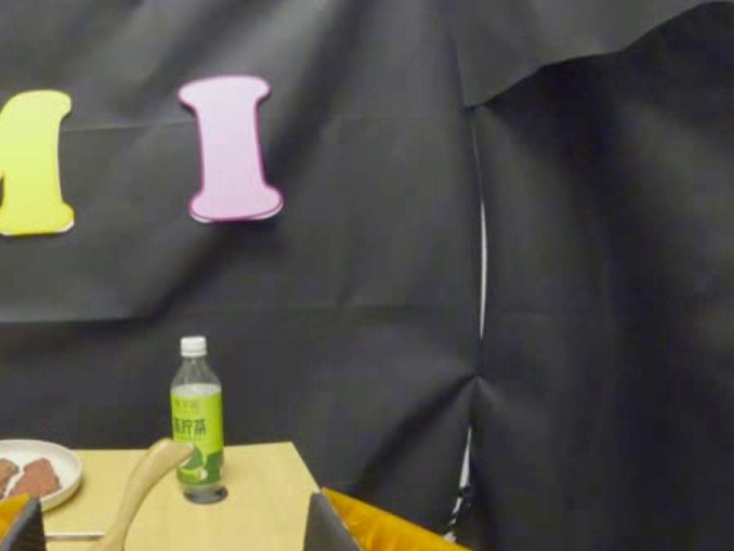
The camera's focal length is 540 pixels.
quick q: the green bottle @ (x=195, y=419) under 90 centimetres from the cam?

Yes.

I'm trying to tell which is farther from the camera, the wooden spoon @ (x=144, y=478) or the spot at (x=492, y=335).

The spot at (x=492, y=335).

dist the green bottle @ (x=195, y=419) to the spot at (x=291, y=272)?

42.3 centimetres.

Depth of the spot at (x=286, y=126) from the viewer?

90.4 centimetres.

